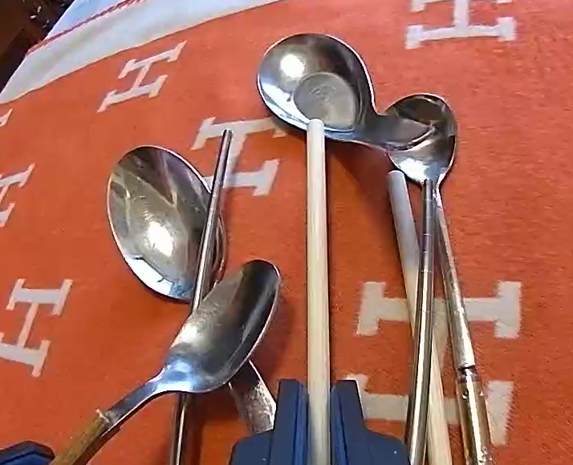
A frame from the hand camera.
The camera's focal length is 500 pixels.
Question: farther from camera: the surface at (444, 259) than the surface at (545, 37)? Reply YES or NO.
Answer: NO.

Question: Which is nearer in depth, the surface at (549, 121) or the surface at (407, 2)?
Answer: The surface at (549, 121).

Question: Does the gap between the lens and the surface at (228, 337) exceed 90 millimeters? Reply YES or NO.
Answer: YES.

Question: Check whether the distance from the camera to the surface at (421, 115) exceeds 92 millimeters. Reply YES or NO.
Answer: YES.

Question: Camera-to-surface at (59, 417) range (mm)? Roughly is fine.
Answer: Roughly 166 millimeters.

